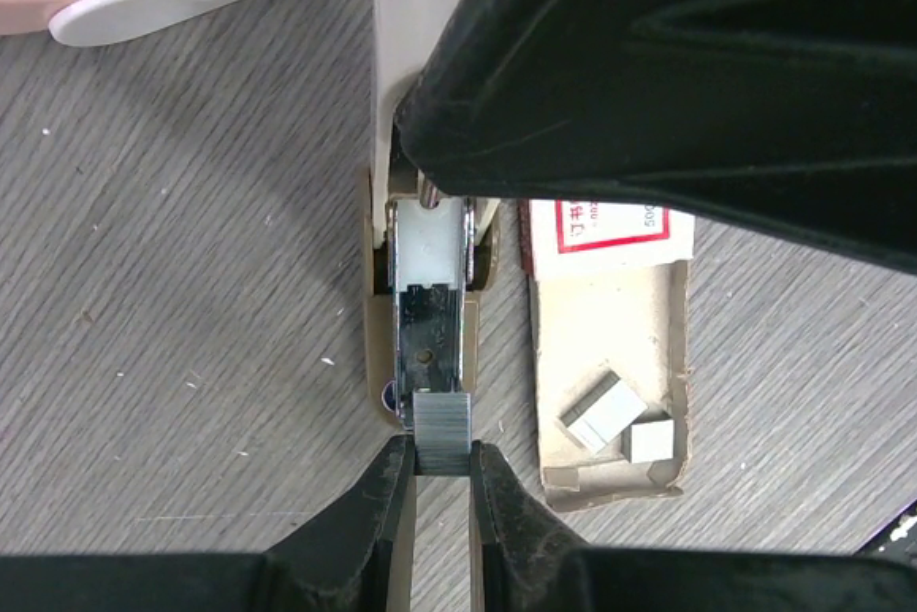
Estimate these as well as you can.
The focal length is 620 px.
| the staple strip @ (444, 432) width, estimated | 1.2cm |
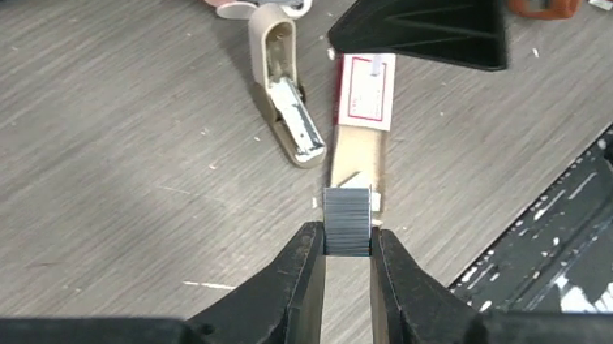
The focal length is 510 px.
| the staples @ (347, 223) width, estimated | 1.3cm |
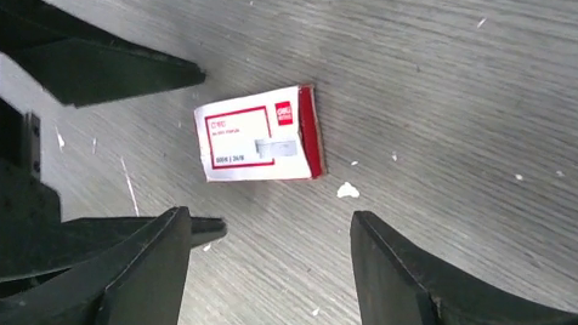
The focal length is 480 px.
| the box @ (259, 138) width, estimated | 3.8cm |
